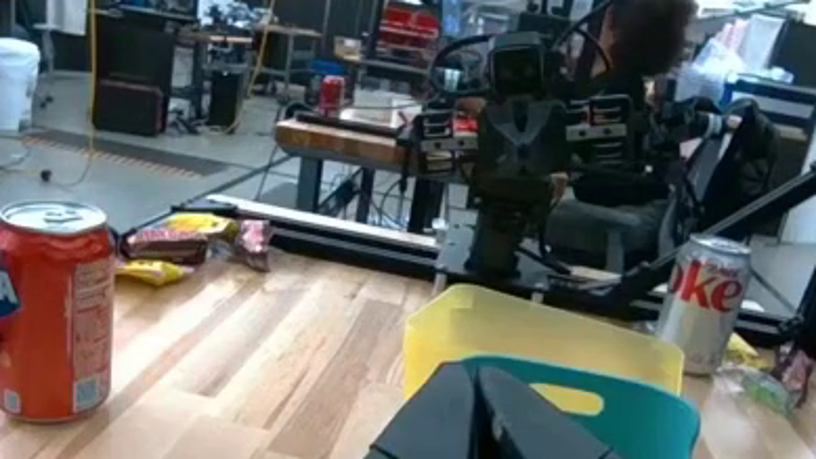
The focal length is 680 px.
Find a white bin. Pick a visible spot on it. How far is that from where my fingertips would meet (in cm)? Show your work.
Where the fingertips would meet: at (478, 399), depth ≈ 11.0 cm
White bin: at (7, 55), depth ≈ 461.7 cm
Forward = object depth − fingertip depth = 461.7 − 11.0 = 450.7 cm
Right of the fingertips ≈ -280.7 cm
Down from the fingertips ≈ -156.2 cm
Straight-line distance = √(forward² + right² + down²) = √(450.7² + (-280.7)² + (-156.2)²) = 553.5 cm
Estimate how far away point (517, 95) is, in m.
0.577
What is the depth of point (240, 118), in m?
6.035
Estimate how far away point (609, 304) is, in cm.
75.6
